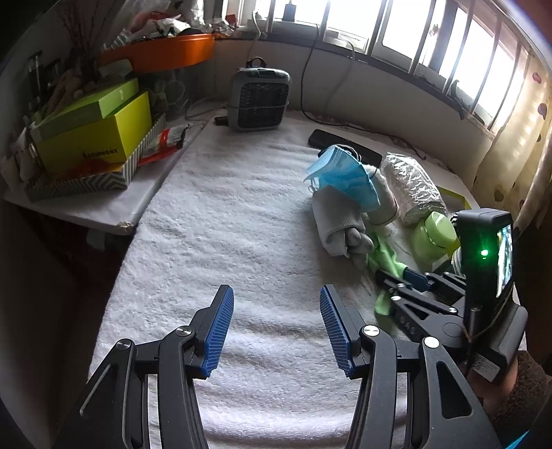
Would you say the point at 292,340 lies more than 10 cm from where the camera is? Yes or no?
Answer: yes
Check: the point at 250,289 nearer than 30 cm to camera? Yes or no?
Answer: yes
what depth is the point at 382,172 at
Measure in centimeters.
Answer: 32.3 cm, roughly.
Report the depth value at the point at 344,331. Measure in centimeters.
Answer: About 7.9 cm from the camera.
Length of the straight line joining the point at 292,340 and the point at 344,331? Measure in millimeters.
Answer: Somewhere around 112 mm.
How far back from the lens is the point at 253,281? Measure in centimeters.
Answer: Depth: 20.5 cm.
